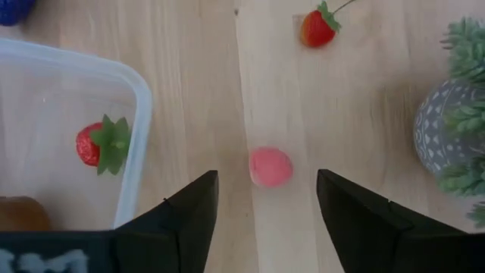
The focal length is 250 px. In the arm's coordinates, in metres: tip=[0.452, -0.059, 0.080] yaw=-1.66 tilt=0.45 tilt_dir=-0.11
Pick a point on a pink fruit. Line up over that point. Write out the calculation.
Pink fruit: pixel (270, 166)
Spot straight below the gripper: (258, 172)
Gap right in the picture ≈ 0.009 m
Gap up in the picture ≈ 0.004 m
Picture right, in the arm's axes = (cos(yaw), sin(yaw)) = (cos(-1.66), sin(-1.66)) = (-0.089, -0.996)
Picture up, in the arm's axes = (-sin(yaw), cos(yaw)) = (0.996, -0.089)
Move = gap right × picture right + gap up × picture up = 0.009 × (-0.089, -0.996) + 0.004 × (0.996, -0.089) = (0.003, -0.009) m
Target = tip + move = (0.452, -0.059) + (0.003, -0.009) = (0.455, -0.068) m
Distance to move = √(0.003² + (-0.009)²) = 0.009 m
Lined up already (within 0.02 m)? 0.009 < 0.02, so yes
